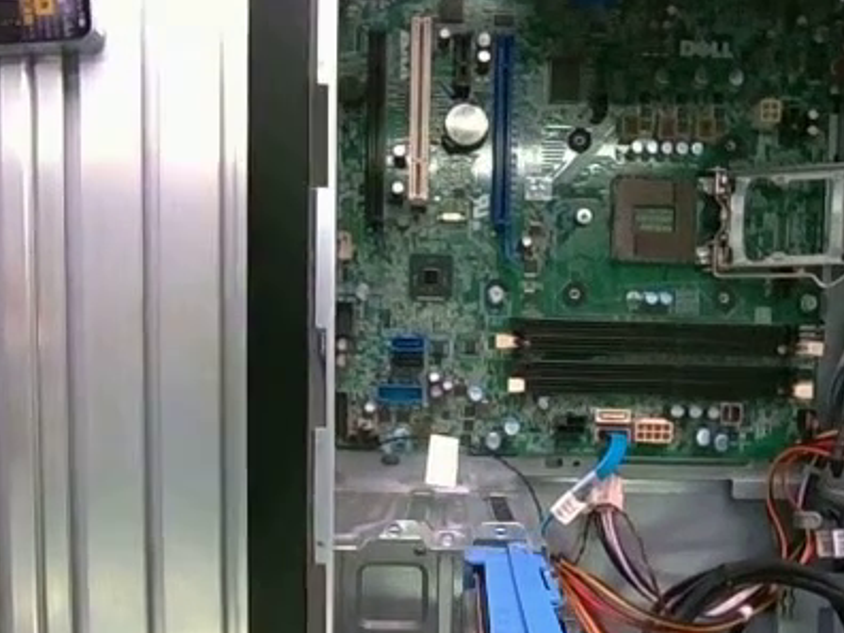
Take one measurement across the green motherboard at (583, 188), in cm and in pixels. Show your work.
Physical span ≈ 21.9 cm
Edge pixels: (575, 453), (590, 9)
Apparent span = √((590 - 575)² + (453 - 9)²) = 444 px
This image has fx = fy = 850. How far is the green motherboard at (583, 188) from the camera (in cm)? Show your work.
Distance from the camera = focal length · physical span / apparent span = 850 · 21.9 / 444 = 41.9 cm
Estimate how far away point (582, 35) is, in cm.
41.3
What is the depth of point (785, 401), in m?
0.431
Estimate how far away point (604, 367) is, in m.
0.423
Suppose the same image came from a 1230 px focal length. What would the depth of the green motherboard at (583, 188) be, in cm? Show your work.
Distance from the camera = focal length · physical span / apparent span = 1230 · 21.9 / 444 = 60.7 cm
